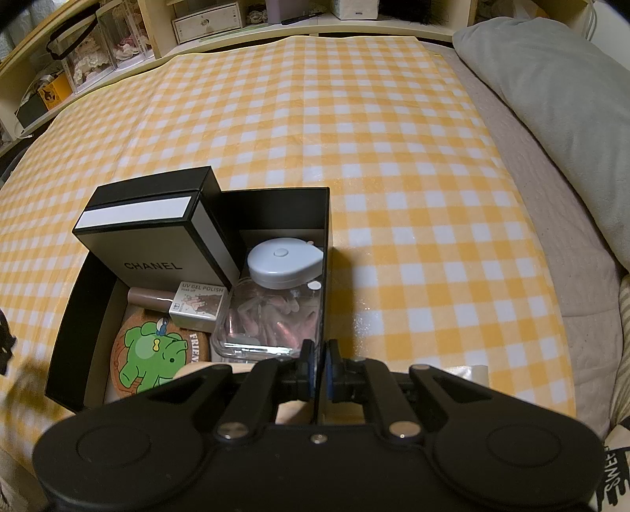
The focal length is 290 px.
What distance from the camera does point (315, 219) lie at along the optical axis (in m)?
0.211

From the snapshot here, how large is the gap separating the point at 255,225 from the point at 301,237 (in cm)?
3.7

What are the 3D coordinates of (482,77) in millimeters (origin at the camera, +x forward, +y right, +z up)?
(353, 269, 325)

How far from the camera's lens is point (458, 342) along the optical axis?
0.193 meters

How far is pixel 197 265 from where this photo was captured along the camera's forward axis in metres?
0.183

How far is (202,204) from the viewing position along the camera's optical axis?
0.524 feet

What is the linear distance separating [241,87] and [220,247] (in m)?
0.323

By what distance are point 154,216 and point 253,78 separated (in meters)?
0.355

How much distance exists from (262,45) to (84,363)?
1.939 ft

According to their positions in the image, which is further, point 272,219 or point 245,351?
point 272,219

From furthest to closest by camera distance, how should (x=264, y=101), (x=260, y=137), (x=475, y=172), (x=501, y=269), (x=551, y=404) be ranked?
(x=264, y=101), (x=260, y=137), (x=475, y=172), (x=501, y=269), (x=551, y=404)

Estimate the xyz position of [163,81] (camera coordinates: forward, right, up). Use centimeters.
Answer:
(39.2, -28.8, 34.8)

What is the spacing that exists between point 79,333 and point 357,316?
21.4 cm

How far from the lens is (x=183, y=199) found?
0.502 ft

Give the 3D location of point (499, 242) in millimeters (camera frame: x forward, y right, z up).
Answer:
(230, 161, 27)

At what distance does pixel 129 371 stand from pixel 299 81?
0.411 meters

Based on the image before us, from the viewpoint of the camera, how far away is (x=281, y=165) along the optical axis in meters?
0.285

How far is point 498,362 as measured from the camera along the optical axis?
18.1 centimetres

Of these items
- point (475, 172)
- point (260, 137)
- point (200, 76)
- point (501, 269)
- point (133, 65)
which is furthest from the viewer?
point (133, 65)

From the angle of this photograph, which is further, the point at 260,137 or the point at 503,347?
the point at 260,137

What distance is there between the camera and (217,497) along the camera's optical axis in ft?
0.116

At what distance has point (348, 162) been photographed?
0.280 m

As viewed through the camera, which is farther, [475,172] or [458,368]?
[475,172]
